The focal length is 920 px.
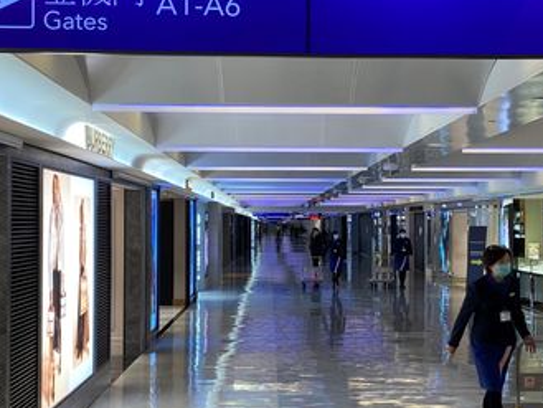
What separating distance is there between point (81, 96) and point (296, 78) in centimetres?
169

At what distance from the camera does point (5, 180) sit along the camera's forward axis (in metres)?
6.77

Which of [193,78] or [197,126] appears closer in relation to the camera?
[193,78]

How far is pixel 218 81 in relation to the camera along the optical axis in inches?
293

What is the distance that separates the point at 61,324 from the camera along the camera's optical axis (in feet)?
29.2

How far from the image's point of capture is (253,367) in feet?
40.0

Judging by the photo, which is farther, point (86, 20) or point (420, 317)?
point (420, 317)

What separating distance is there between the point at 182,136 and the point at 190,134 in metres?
0.12

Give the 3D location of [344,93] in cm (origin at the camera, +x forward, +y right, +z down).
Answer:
(732, 58, -87)

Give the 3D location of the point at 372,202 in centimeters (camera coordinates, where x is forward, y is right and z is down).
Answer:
(3337, 366, -5)

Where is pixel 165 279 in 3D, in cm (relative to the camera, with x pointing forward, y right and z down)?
(2126, -242, 176)

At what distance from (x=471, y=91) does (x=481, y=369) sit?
2.31m

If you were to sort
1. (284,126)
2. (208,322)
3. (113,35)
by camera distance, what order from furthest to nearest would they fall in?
(208,322)
(284,126)
(113,35)

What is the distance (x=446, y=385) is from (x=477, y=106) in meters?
4.39

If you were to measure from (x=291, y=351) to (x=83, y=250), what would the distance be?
4767mm

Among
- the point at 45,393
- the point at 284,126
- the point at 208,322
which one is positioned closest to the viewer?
the point at 45,393

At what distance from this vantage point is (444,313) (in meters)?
19.9

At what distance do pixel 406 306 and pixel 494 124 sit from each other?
13.6 metres

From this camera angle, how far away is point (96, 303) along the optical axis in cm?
1085

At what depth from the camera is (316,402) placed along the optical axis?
9.72 m

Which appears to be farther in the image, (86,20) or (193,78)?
(193,78)

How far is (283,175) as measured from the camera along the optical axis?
1737cm

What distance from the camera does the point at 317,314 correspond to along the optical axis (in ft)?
64.0
